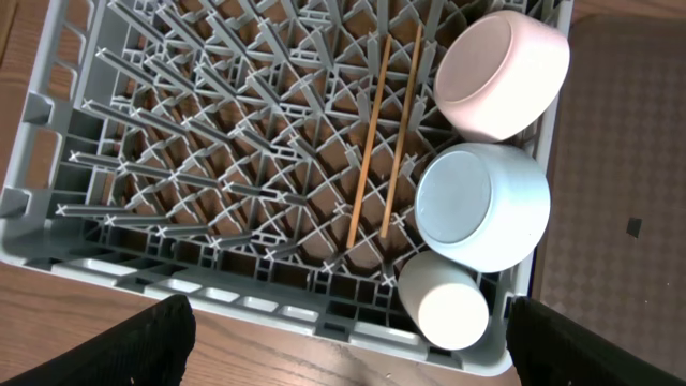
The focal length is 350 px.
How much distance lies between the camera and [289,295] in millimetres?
370

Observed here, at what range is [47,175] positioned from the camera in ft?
1.22

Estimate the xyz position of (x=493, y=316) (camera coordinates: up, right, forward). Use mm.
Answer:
(-111, 133, 313)

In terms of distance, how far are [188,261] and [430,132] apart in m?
0.31

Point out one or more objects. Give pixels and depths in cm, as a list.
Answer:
- small white cup (445,306): 28.1 cm
- light blue bowl (483,206): 27.0 cm
- white bowl (502,73): 27.2 cm

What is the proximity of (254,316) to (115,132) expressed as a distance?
303 mm

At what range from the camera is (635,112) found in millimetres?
372

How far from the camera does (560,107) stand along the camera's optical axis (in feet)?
1.24

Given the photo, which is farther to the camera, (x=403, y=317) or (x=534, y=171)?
(x=403, y=317)

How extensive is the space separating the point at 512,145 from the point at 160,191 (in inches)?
15.35

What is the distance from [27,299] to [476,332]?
0.53 meters

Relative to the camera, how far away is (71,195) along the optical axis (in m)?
0.40

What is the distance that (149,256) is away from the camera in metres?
0.40

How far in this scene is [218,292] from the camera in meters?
0.33

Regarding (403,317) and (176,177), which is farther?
(176,177)

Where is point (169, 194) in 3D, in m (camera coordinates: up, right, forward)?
(-0.001, -0.210, 0.414)

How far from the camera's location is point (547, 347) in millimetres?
78

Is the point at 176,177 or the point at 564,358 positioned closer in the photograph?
the point at 564,358
